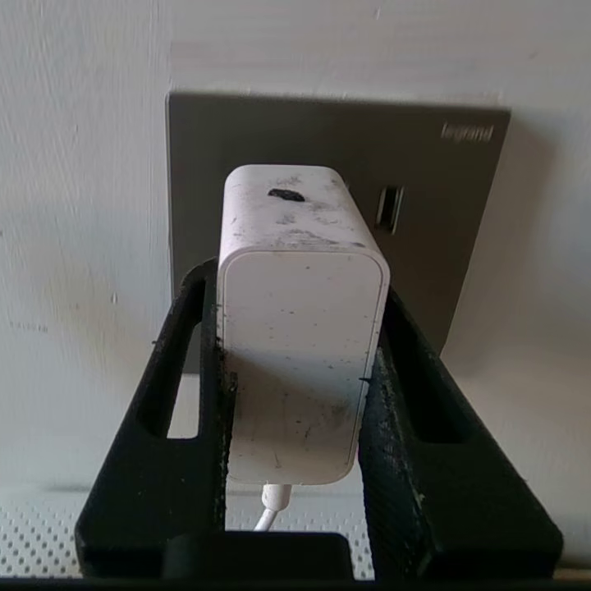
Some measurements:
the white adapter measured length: 0.07 m
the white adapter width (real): 0.03 m
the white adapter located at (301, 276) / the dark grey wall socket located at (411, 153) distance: 0.08 m
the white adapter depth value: 0.09 m
